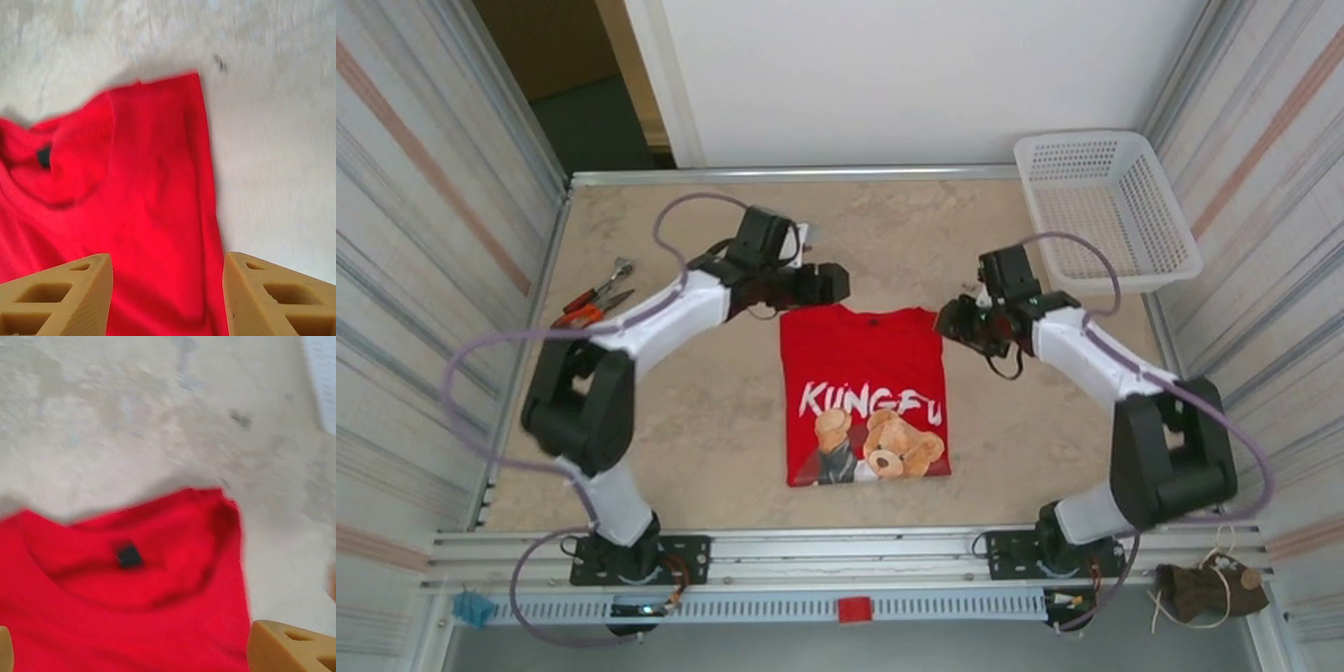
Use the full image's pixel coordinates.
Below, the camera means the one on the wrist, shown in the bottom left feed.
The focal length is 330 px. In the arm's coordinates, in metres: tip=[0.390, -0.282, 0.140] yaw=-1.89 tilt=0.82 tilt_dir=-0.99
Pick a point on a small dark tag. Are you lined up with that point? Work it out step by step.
Small dark tag: at (128, 555)
Where the gripper would land, going straight down: (16, 602)
Error right in the picture: about 0.070 m
Error up in the picture: about 0.028 m
Picture right, in the arm's axes = (cos(yaw), sin(yaw)) = (cos(-1.89), sin(-1.89)) = (-0.314, -0.949)
Picture up, in the arm's axes = (-sin(yaw), cos(yaw)) = (0.949, -0.314)
Move = error right * picture right + error up * picture up = 0.070 * (-0.314, -0.949) + 0.028 * (0.949, -0.314) = (0.005, -0.075) m
Target = tip + move = (0.390, -0.282) + (0.005, -0.075) = (0.395, -0.357) m
Length of the move = sqrt(0.005^2 + (-0.075)^2) = 0.075 m
Lined up (within 0.02 m)? 0.075 >= 0.02, so no
